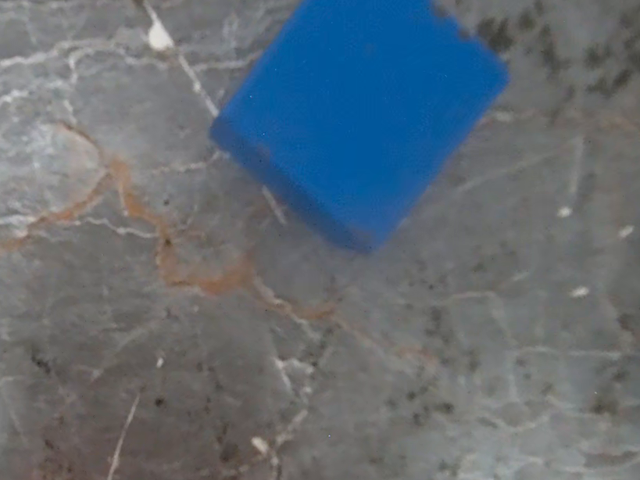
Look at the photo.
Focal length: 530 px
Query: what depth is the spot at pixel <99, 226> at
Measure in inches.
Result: roughly 3.3 inches
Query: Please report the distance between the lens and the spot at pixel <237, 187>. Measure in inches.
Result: roughly 3.6 inches
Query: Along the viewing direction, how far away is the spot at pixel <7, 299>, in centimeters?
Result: roughly 8.0 centimeters
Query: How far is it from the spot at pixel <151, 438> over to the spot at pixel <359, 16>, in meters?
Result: roughly 0.071 meters
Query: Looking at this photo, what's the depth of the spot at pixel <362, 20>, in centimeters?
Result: roughly 8.0 centimeters
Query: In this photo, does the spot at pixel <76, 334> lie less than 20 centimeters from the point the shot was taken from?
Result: yes
